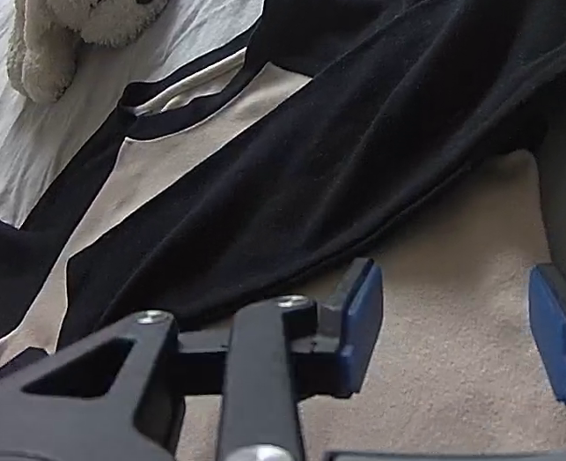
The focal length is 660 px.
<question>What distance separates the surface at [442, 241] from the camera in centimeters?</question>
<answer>~23.5 centimeters</answer>
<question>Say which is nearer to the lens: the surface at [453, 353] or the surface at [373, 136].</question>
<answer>The surface at [453, 353]</answer>
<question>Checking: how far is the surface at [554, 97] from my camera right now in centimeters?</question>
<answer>~21.1 centimeters</answer>
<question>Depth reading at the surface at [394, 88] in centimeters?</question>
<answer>~29.1 centimeters</answer>
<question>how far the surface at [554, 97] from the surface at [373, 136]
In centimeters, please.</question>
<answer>~8.0 centimeters</answer>
